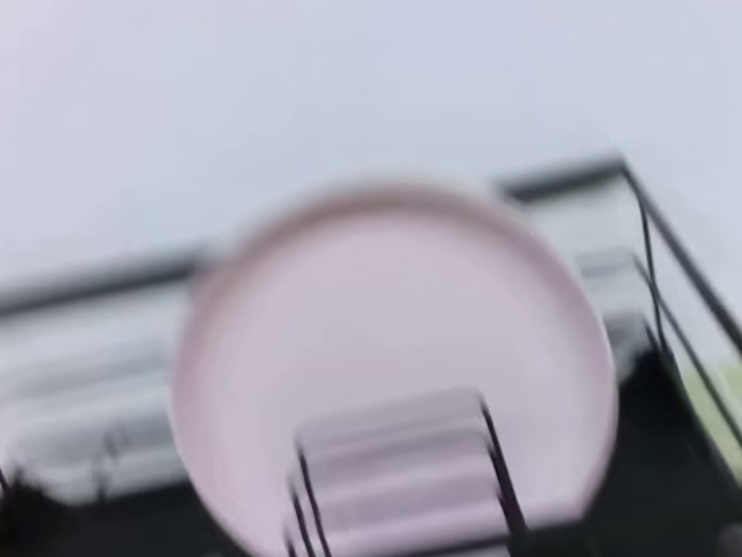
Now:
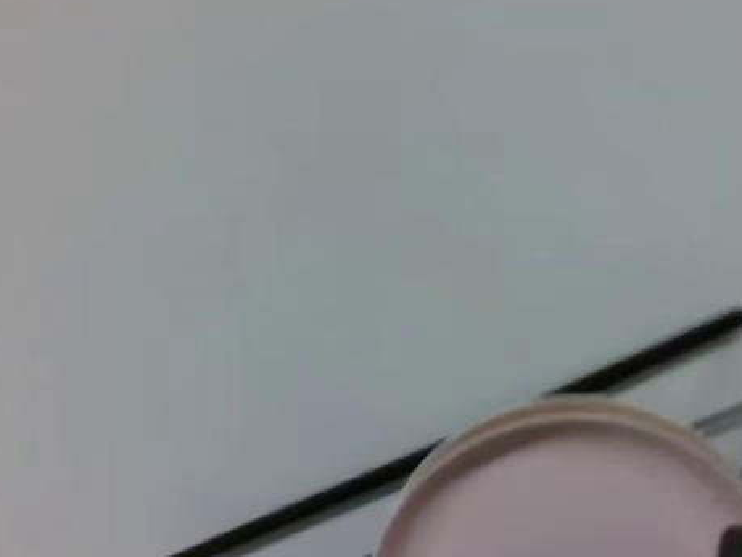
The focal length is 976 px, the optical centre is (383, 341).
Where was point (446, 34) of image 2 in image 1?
out of view
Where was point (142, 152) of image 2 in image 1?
out of view
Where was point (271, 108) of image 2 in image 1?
out of view
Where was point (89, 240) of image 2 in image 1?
out of view
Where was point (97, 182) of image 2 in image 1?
out of view
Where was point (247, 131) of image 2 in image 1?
out of view
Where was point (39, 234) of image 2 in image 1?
out of view
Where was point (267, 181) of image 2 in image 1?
out of view
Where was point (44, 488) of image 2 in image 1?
out of view
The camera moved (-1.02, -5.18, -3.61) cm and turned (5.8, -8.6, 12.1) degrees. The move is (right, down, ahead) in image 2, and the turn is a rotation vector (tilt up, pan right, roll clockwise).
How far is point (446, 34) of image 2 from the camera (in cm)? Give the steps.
Match in image 1: out of view, so can't triangulate
Depth: about 51.0 cm
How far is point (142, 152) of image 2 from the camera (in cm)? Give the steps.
Match in image 1: out of view, so can't triangulate
Depth: about 53.9 cm
